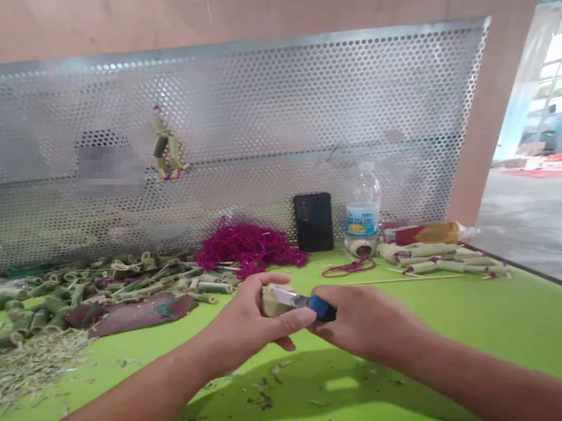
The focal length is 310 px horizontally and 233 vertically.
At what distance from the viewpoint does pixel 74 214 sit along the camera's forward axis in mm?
1046

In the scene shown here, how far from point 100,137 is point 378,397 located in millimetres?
1387

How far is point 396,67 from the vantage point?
69.9 cm

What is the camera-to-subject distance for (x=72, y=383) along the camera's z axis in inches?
11.65

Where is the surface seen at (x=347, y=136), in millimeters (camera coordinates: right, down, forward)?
(133, -192, 736)

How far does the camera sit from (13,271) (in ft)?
2.21

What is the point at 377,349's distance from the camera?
24.7 centimetres

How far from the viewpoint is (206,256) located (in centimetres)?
62.7

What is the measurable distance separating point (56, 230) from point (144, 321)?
0.70 metres

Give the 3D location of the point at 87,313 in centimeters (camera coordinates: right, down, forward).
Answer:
(-31.0, 21.3, 43.8)

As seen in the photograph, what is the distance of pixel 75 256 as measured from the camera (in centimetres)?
71.3

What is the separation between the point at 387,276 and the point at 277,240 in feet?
0.77

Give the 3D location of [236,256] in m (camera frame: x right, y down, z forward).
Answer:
(-0.090, 0.124, 0.631)

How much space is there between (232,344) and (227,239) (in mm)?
414

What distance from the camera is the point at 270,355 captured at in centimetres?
34.4

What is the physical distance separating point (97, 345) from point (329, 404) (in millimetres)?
328

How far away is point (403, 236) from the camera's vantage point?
711 mm
